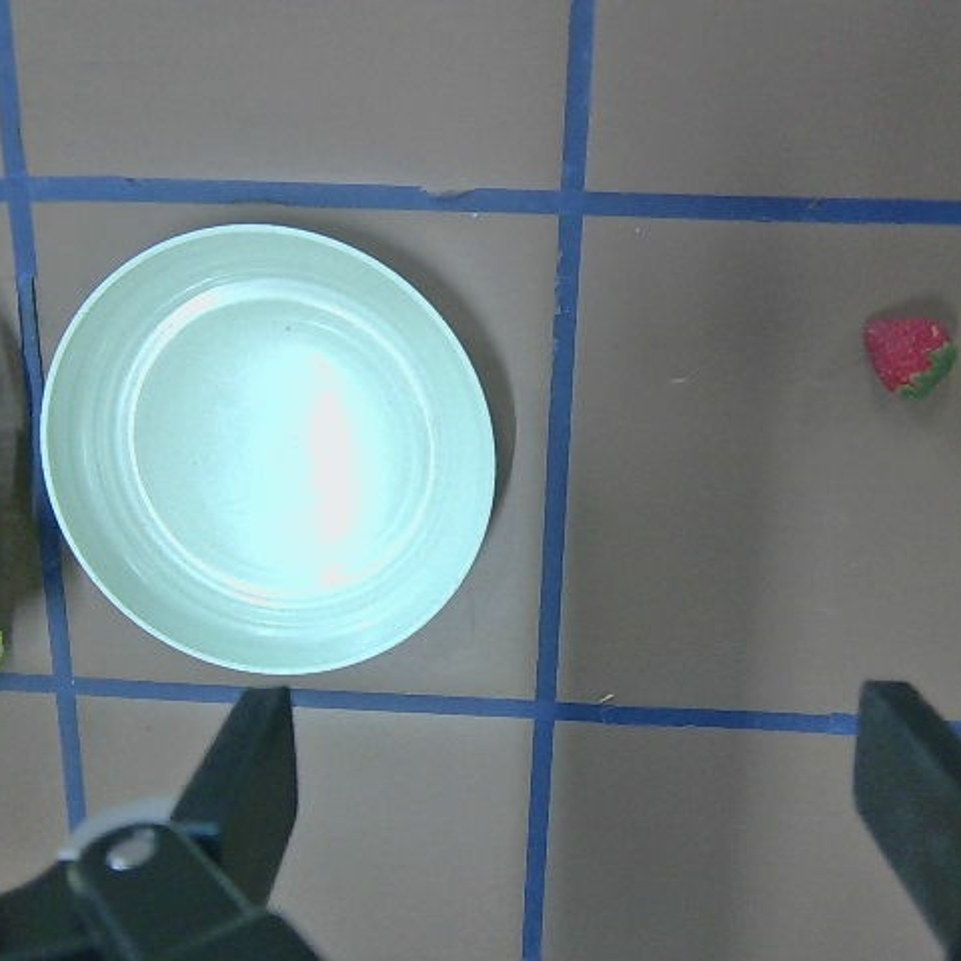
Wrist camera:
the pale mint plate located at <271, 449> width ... 19.2 cm.
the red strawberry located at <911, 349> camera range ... 37.2 cm.
